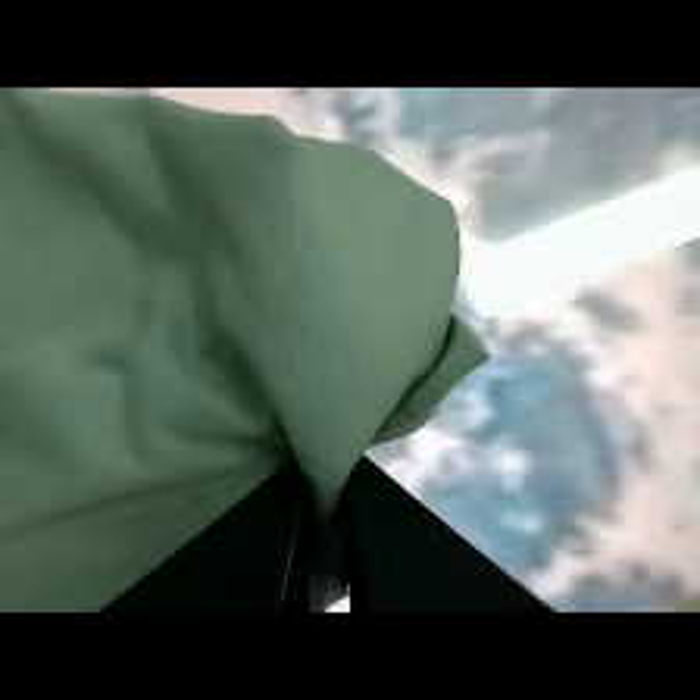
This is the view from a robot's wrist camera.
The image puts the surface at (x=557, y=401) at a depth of 26.8 cm.
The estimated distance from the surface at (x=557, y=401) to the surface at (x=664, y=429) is 3.7 cm.
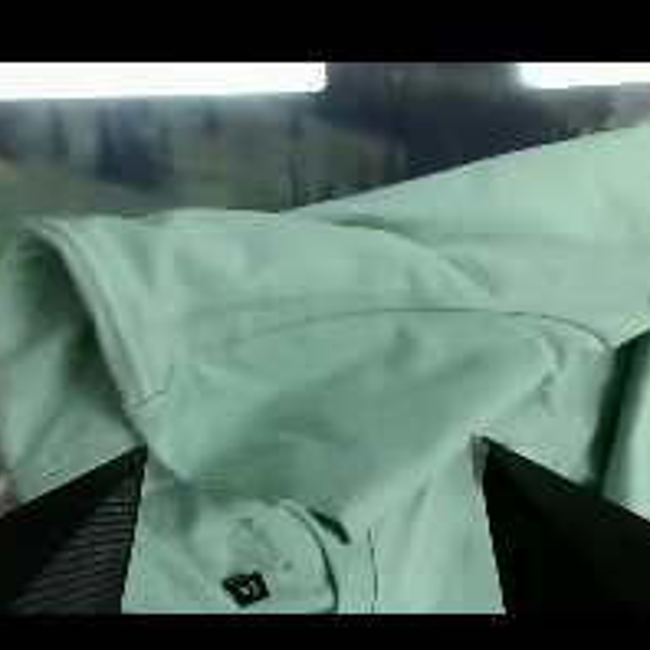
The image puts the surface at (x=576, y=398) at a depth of 42.8 cm.
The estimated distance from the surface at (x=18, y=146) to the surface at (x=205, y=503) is 15.2 cm.
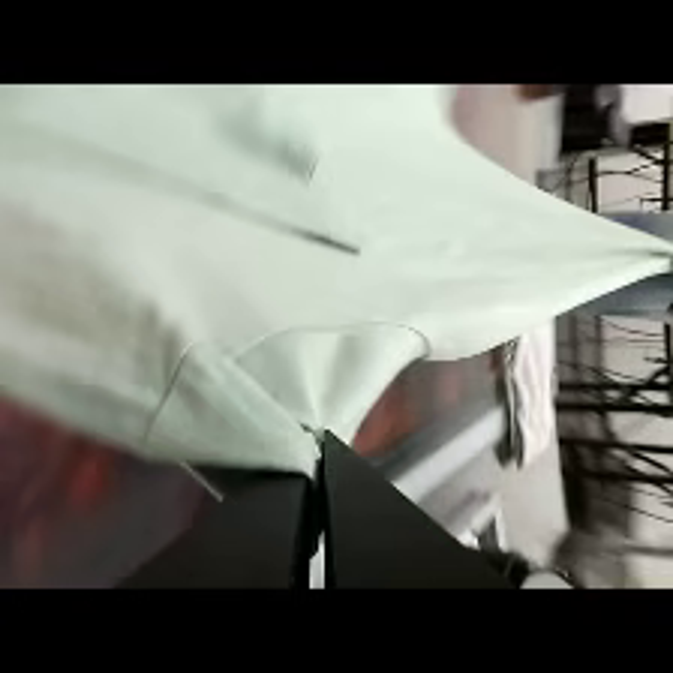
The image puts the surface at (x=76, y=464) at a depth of 43.0 cm.
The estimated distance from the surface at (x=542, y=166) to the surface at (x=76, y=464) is 95.0 cm.
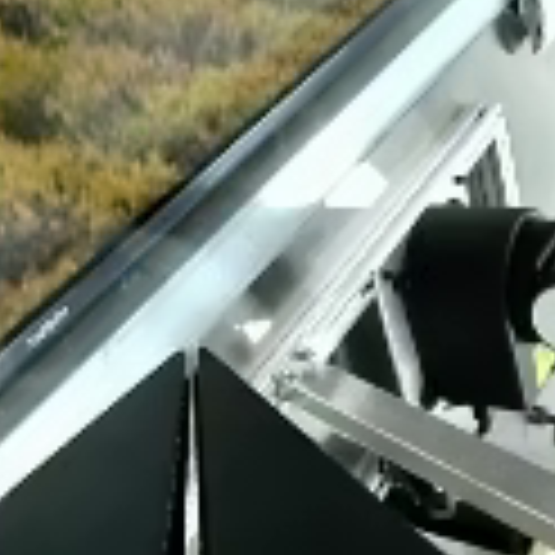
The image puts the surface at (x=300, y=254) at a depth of 66.1 cm.
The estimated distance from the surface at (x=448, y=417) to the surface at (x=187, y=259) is 29.6 cm.
